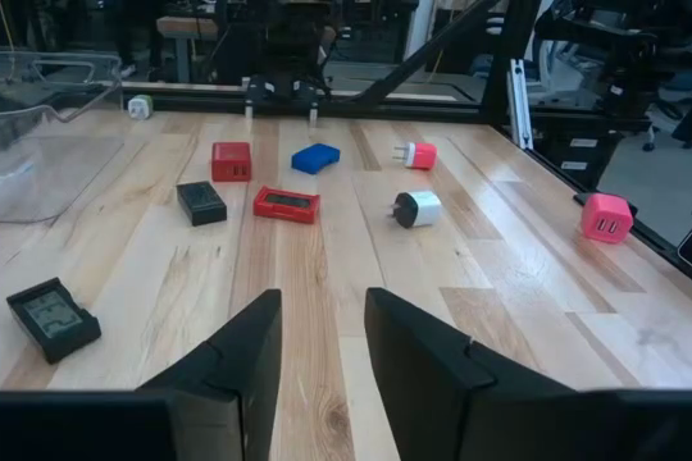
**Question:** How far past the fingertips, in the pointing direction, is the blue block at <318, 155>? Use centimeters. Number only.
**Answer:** 43.2

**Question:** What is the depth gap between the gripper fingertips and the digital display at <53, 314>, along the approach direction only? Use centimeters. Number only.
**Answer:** 14.5

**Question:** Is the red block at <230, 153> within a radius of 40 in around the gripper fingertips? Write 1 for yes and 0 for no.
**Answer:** 1

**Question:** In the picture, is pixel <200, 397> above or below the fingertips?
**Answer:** below

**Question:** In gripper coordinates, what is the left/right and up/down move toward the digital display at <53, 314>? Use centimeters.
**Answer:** left 17.1, then down 9.0

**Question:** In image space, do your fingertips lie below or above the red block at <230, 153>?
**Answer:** below

